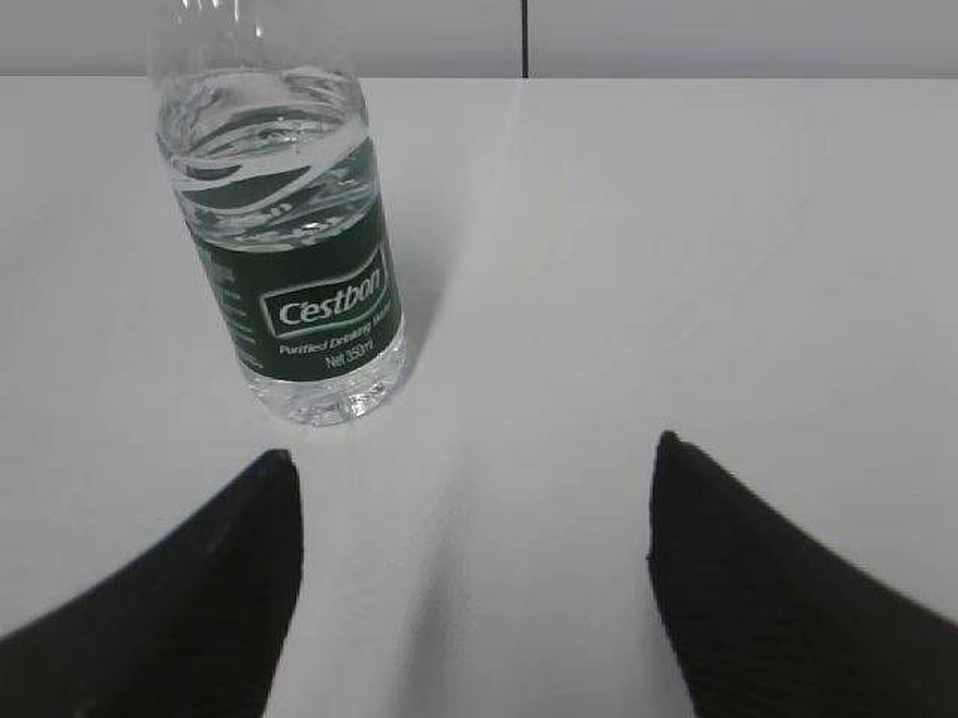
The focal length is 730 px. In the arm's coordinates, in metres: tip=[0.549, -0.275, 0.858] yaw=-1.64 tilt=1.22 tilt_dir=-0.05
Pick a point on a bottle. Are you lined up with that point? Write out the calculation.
Bottle: at (286, 249)
Going straight down, the gripper lands at: (490, 708)
Gap right in the image ≈ -0.054 m
Gap up in the image ≈ 0.101 m
Image right, in the arm's axes = (cos(yaw), sin(yaw)) = (cos(-1.64), sin(-1.64)) = (-0.069, -0.998)
Image up, in the arm's axes = (-sin(yaw), cos(yaw)) = (0.998, -0.069)
Move = gap right * image right + gap up * image up = -0.054 * (-0.069, -0.998) + 0.101 * (0.998, -0.069) = (0.105, 0.047) m
Target = tip + move = (0.549, -0.275) + (0.105, 0.047) = (0.654, -0.228) m
Distance to move = sqrt(0.105^2 + 0.047^2) = 0.115 m
Lined up (within 0.02 m)? 0.115 >= 0.02, so no
